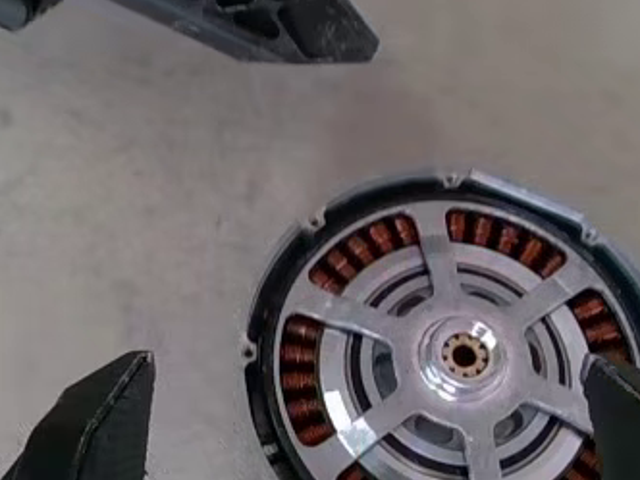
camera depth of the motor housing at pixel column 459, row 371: 15 cm
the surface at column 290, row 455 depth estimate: 15 cm
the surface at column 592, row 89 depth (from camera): 23 cm
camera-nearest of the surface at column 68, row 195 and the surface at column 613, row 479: The surface at column 613, row 479
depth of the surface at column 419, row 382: 15 cm
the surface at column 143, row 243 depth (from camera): 20 cm
